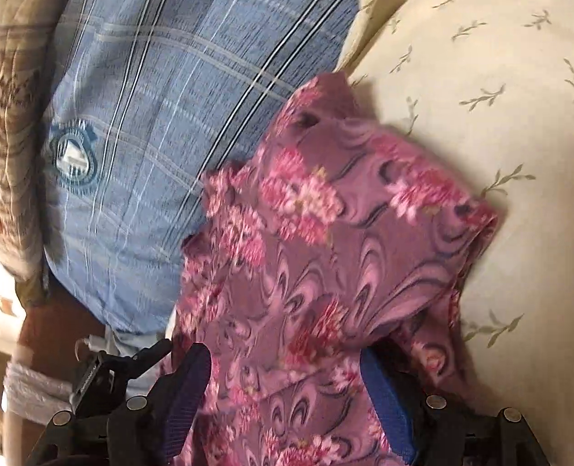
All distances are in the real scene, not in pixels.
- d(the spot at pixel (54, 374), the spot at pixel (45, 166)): 24.0 in
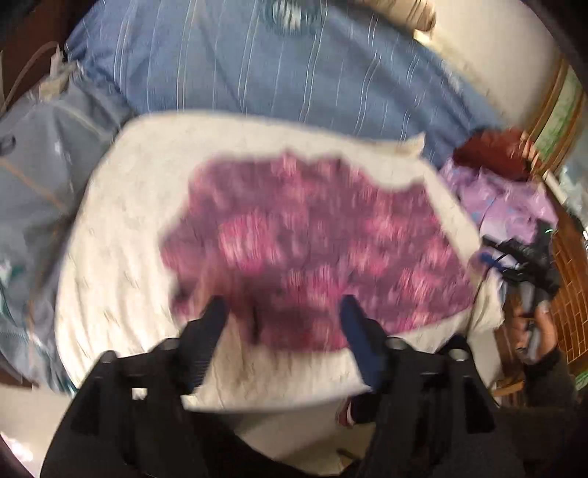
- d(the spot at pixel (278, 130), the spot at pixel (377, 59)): 12.8 in
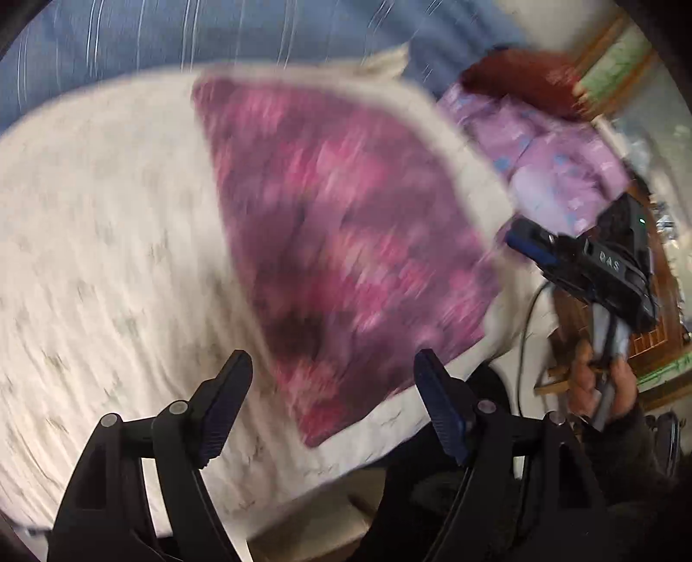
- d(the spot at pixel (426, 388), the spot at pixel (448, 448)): 1.2 in
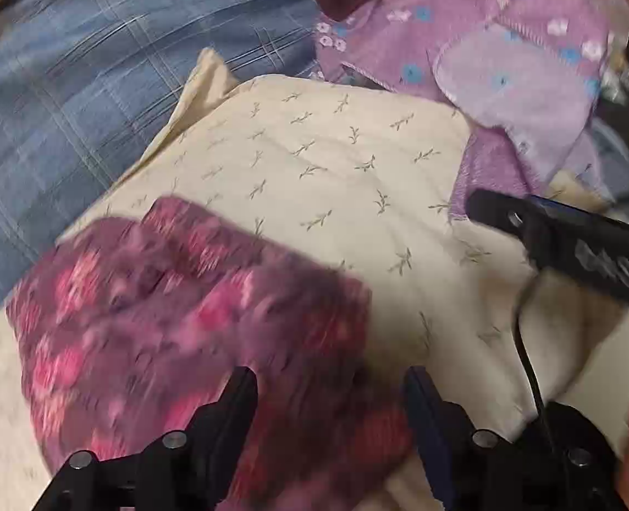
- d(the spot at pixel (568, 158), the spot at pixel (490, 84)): 3.7 in
